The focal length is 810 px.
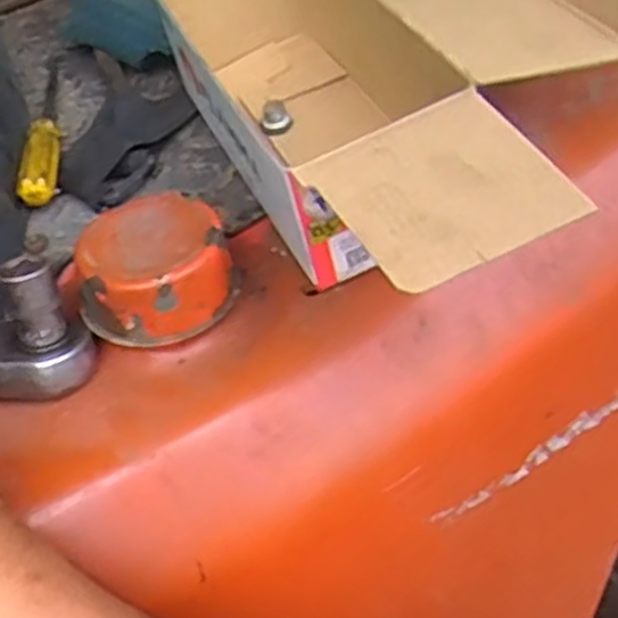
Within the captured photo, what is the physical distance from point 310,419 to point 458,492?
0.293ft

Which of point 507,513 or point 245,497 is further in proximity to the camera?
point 507,513

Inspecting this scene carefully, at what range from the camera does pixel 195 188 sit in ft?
1.252

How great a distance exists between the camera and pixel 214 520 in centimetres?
28.9

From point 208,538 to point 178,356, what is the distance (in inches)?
2.68

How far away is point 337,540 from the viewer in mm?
322

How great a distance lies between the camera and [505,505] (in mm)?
545

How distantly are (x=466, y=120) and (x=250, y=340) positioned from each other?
4.48 inches

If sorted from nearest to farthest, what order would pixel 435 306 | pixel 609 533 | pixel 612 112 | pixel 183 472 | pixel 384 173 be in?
pixel 384 173 < pixel 183 472 < pixel 435 306 < pixel 612 112 < pixel 609 533

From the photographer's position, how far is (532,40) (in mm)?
306

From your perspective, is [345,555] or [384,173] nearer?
[384,173]

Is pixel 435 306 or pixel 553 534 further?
pixel 553 534

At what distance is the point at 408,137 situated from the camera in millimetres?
266

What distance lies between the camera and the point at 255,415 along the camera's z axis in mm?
297

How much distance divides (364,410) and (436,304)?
0.162 ft

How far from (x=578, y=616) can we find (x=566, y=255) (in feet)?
1.012

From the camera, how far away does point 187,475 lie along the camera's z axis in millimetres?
287

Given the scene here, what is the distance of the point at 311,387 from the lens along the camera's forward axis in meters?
0.304

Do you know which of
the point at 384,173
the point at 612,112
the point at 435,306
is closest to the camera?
the point at 384,173

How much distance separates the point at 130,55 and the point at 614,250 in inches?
10.72

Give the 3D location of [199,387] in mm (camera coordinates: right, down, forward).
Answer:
(-41, 29, 299)

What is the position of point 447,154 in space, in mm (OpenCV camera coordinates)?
(44, -49, 258)

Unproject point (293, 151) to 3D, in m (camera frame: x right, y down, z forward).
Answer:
(-0.007, -0.073, 0.374)
